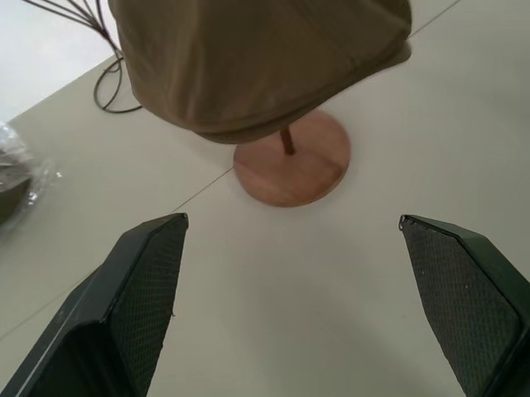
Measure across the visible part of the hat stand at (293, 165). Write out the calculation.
True span ≈ 13.4 cm
Endpoints: (244, 188), (349, 140)
Span in pixels = sqrt((349 - 244)^2 + (188 - 140)^2) = 115 px
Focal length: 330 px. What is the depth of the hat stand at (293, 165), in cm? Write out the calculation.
Depth = focal length * true span / span in pixels = 330 * 13.4 / 115 = 38.5 cm
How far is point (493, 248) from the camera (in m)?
0.072
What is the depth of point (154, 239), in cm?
7.7
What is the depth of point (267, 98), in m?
0.199
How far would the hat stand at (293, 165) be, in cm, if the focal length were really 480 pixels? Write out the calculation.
Depth = focal length * true span / span in pixels = 480 * 13.4 / 115 = 55.9 cm
